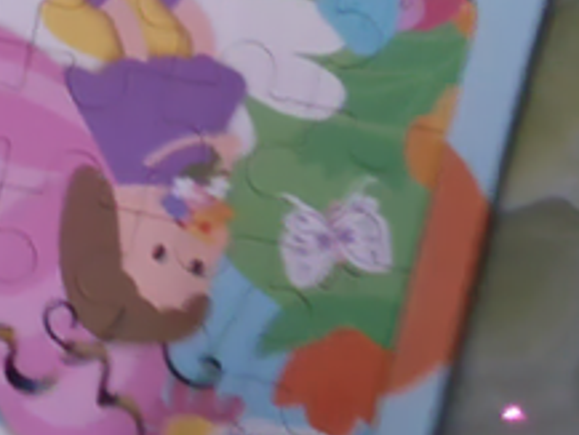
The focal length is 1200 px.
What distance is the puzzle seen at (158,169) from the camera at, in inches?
Measured from the camera, the puzzle seen at (158,169) is 10.3 inches away.

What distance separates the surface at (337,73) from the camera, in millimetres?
The distance from the camera to the surface at (337,73) is 266 millimetres.

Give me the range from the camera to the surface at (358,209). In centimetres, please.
The z-distance from the camera to the surface at (358,209) is 27.1 centimetres.

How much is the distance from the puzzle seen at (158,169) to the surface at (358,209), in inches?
The surface at (358,209) lies at a distance from the puzzle seen at (158,169) of about 1.8 inches.

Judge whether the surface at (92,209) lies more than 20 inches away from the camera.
no

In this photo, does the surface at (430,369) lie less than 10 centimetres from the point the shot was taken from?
no

